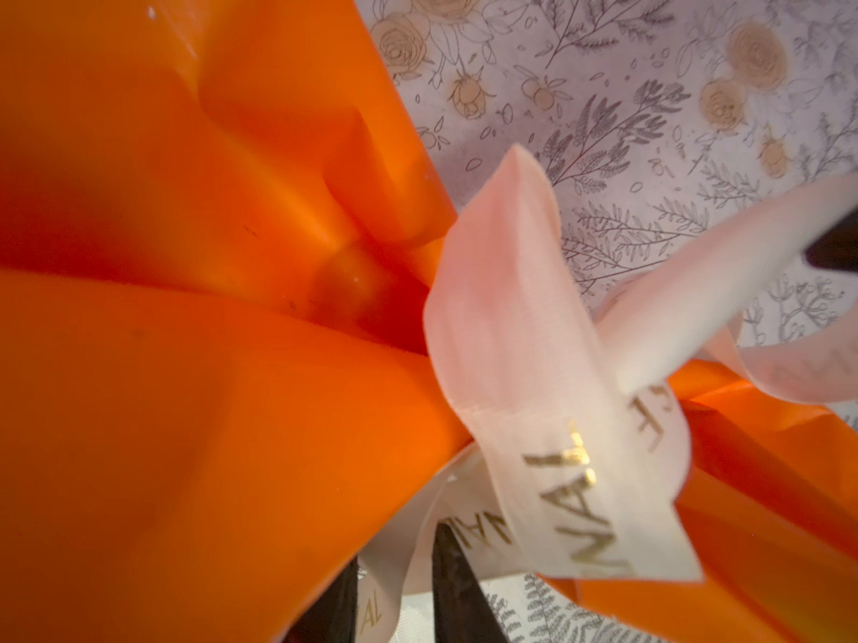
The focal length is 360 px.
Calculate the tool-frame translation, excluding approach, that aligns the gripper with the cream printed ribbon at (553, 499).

2.5 cm right, 4.1 cm up

